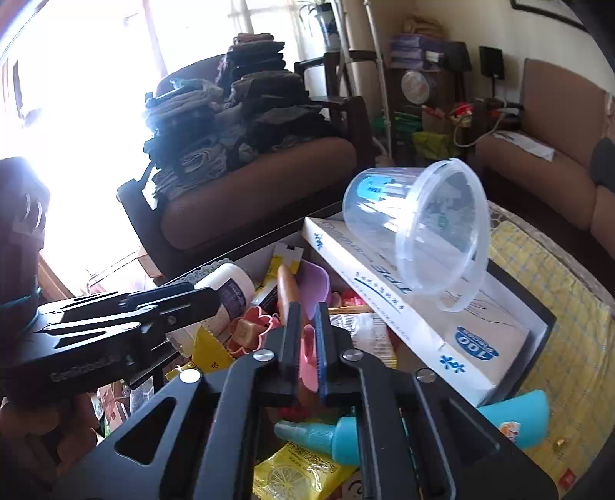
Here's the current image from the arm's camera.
Tell me the distance from the viewpoint to the white box located at (403, 319).
A) 8 centimetres B) 15 centimetres C) 4 centimetres

B)

quick q: the surface at (354, 377) under 20 centimetres from the cam?
A) Yes B) No

A)

Say the depth of the surface at (254, 65).
A) 73 centimetres B) 44 centimetres

A)

Tell me how far into the scene the surface at (307, 245) sits, measured from the camera.
A) 14 centimetres B) 28 centimetres

B)

Which is further into the scene, the surface at (174, 143) or the surface at (332, 341)?
A) the surface at (174, 143) B) the surface at (332, 341)

A)

Can you tell how far the surface at (429, 103) is from the camera?
A) 120 centimetres B) 256 centimetres

A)

what depth is the surface at (385, 393) at
A) 10 centimetres B) 3 centimetres C) 18 centimetres D) 6 centimetres

D)

